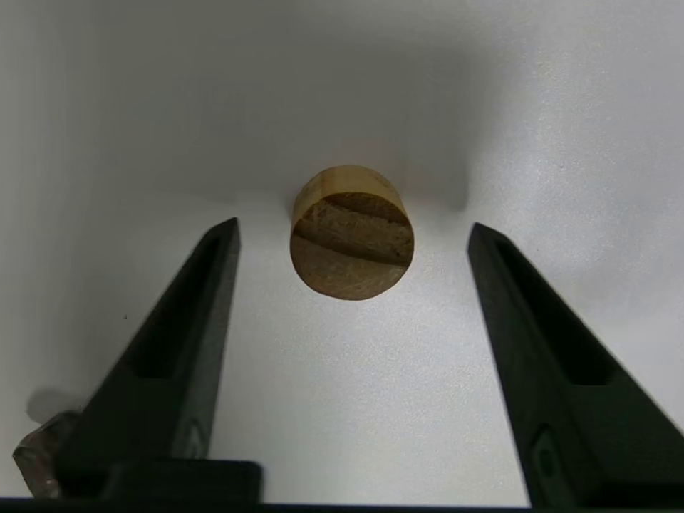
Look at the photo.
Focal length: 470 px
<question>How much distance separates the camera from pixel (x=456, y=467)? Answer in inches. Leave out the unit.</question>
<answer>8.0</answer>
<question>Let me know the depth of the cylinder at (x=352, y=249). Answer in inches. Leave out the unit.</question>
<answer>4.8</answer>
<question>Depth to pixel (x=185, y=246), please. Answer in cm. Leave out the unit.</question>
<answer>14.6</answer>
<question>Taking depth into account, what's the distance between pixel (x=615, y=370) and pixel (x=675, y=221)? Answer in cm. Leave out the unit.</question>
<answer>8.9</answer>
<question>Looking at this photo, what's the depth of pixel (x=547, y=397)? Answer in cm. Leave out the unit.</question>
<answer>9.0</answer>
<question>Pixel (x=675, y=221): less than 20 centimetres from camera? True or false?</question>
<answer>true</answer>
